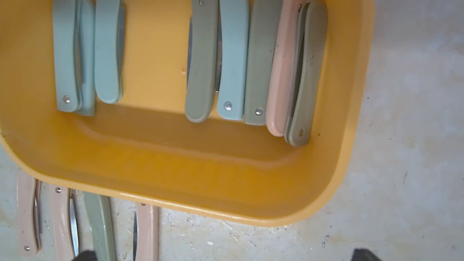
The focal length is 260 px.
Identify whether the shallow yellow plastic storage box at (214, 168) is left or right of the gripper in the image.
left

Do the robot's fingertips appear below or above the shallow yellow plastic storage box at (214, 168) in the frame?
below

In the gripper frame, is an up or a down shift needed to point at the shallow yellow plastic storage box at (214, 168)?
down

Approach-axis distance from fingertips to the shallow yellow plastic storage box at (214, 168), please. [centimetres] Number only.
10.4

